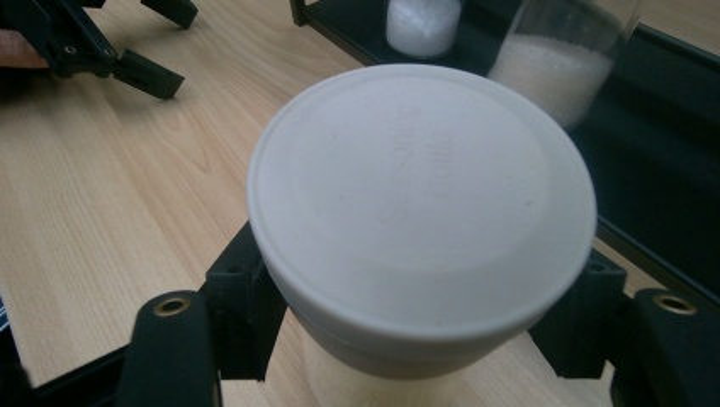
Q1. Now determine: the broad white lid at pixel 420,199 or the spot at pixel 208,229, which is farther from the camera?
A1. the spot at pixel 208,229

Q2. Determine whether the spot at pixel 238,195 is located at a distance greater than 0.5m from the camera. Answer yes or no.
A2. no

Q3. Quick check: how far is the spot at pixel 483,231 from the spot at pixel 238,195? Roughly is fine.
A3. about 0.18m

